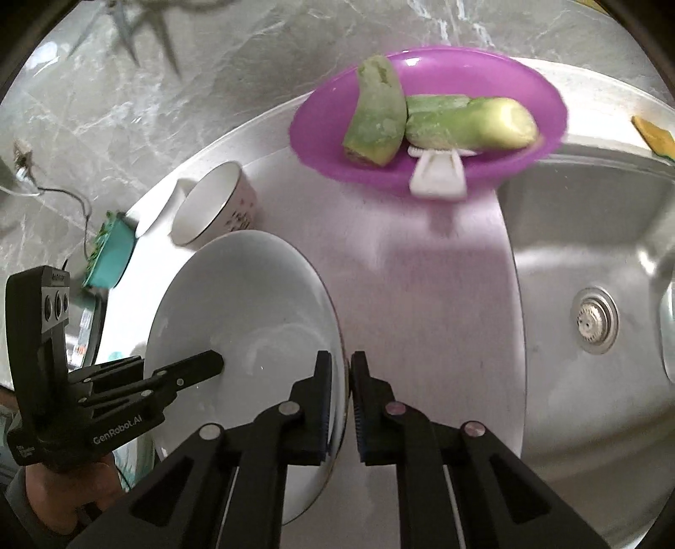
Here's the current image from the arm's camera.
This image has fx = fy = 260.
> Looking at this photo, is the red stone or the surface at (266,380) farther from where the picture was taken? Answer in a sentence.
I can't answer that: there isn't a red stone in the photo.
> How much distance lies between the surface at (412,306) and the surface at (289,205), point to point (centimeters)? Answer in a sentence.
From the surface at (412,306) to the surface at (289,205) it is 17.8 centimeters.
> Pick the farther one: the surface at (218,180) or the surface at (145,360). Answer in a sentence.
For the surface at (218,180) versus the surface at (145,360), the deeper object is the surface at (218,180).
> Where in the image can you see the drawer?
I can't spot any drawer.
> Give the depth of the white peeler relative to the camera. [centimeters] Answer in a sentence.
From the lens, the white peeler is about 9.6 centimeters away.
